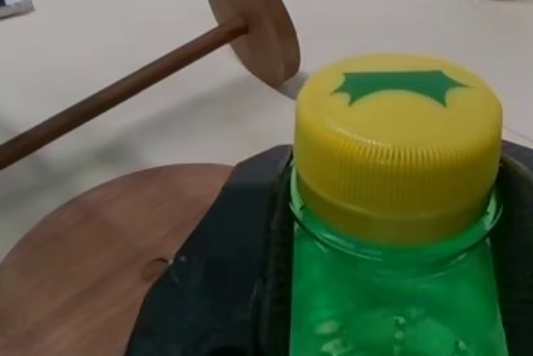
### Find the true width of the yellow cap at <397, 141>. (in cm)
2.7 cm

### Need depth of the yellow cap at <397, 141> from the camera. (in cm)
7.1 cm

